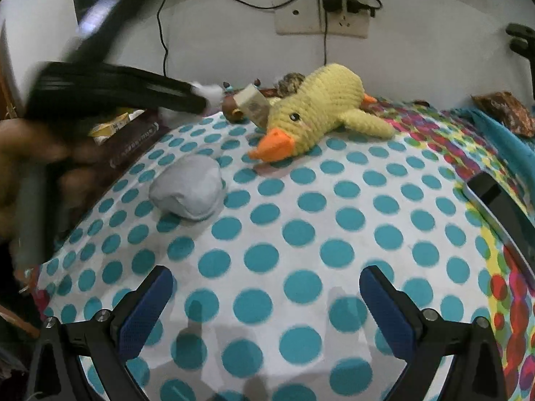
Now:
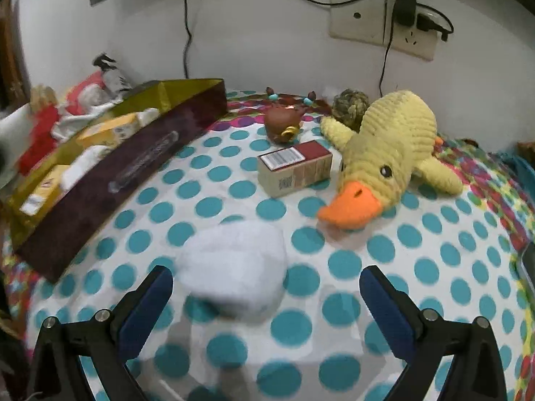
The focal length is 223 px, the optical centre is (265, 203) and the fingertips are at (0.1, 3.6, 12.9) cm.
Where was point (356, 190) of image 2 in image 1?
[272, 133]
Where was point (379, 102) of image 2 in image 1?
[308, 76]
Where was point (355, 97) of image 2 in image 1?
[293, 78]
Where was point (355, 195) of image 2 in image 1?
[271, 137]
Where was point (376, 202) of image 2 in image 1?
[289, 139]
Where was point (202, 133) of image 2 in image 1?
[179, 125]
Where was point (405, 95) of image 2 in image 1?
[328, 67]
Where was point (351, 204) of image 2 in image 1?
[268, 142]
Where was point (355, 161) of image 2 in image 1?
[272, 115]
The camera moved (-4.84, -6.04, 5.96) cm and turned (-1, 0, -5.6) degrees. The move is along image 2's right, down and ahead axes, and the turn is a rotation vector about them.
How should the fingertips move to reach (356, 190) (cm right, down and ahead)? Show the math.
In image 1: (272, 133)
Lens distortion: small
With the camera's turn undone = (272, 133) rotated by (1, 0, 5.6) degrees = (279, 130)
Disparity in x = 279 − 356 = -77 px
Pixels from centre = 279 − 265 = 14 px
Depth = (focal length × move right − pixels from centre × move ahead) ÷ disparity = (223 × (-4.84) − 14 × 5.96) ÷ (-77) = (-1079.32 − 83.44) ÷ (-77) = -1162.76 ÷ (-77) = 15.1 cm
Right of the camera ≈ 6.5 cm
Down from the camera ≈ -0.9 cm
Offset = (right, down, depth) − fingertips = (6.5, -0.9, 15.1) − (0.1, 3.6, 12.9) = (6.4, -4.5, 2.2) cm
Between the fingers? no
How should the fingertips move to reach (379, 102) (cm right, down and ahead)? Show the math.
In image 1: (308, 76)
Lens distortion: too large to triangulate
Estimated depth ≈ 20.1 cm
Right of the camera ≈ 12.3 cm
Down from the camera ≈ -10.9 cm
Offset = (right, down, depth) − fingertips = (12.3, -10.9, 20.1) − (0.1, 3.6, 12.9) = (12.2, -14.5, 7.2) cm
Between the fingers? no
